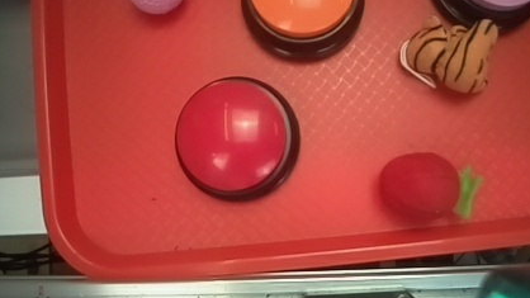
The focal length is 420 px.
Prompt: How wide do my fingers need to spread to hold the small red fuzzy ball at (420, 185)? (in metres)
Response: Something like 0.052 m.

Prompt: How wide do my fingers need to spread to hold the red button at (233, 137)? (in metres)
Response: Something like 0.082 m.

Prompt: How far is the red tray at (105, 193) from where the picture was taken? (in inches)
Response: Approximately 11.9 in.

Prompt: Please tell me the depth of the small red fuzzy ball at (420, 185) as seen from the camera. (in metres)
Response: That's 0.263 m.

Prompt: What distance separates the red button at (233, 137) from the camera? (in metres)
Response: 0.271 m, roughly.

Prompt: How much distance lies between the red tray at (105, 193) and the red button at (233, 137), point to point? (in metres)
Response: Estimated: 0.112 m.

